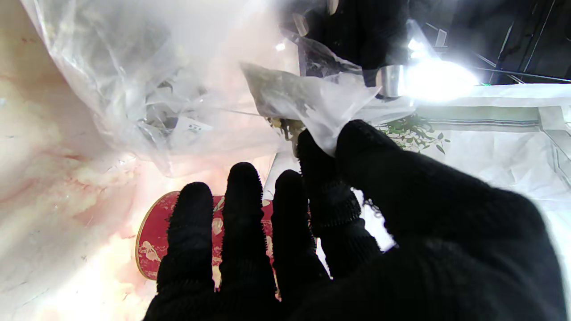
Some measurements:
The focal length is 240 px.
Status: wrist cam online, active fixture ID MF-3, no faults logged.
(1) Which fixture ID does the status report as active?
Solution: The active fixture ID is MF-3.
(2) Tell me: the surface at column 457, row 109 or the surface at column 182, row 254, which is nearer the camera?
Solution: surface at column 182, row 254
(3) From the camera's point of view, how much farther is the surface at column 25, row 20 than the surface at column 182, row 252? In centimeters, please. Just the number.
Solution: 5.3
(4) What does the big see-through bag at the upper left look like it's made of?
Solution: It looks like clear plastic.
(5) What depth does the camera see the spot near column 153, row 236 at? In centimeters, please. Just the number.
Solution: 25.0
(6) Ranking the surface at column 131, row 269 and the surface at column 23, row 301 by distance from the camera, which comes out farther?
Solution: surface at column 131, row 269
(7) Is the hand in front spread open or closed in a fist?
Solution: It's open, with the fingers spread apart.
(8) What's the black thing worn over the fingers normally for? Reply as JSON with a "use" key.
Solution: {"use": "covering and protecting the hand"}
